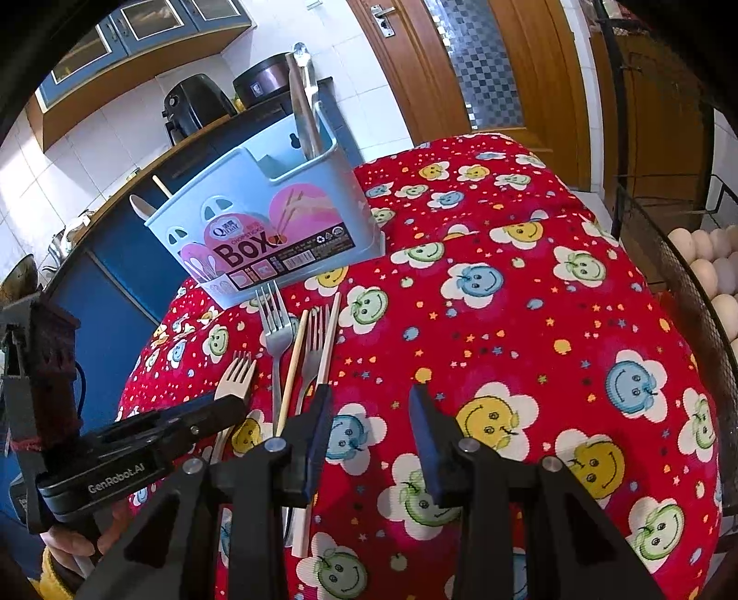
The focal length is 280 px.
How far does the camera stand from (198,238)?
0.666 feet

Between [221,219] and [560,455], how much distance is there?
25.6cm

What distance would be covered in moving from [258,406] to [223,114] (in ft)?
3.670

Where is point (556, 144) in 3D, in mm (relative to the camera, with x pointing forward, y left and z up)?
(870, -830, 783)

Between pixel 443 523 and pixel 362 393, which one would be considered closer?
pixel 443 523

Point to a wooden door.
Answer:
(461,60)

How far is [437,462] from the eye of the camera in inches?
2.91

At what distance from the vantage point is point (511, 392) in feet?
0.381

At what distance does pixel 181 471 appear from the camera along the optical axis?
0.059 m

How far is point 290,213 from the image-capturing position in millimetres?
191

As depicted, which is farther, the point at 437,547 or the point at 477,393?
the point at 477,393

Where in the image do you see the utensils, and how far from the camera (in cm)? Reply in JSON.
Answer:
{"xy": [295, 351], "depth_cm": 19.0}

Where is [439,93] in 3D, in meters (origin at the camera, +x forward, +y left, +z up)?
(0.897, -0.300, 0.979)

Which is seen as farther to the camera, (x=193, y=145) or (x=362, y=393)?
(x=193, y=145)

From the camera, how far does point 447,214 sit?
24.3 centimetres

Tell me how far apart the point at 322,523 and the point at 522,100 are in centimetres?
139.0

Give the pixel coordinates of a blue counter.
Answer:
(116,259)

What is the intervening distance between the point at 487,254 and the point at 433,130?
123.3 centimetres

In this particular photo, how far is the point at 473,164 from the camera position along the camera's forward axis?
277 mm

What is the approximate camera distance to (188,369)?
240 mm
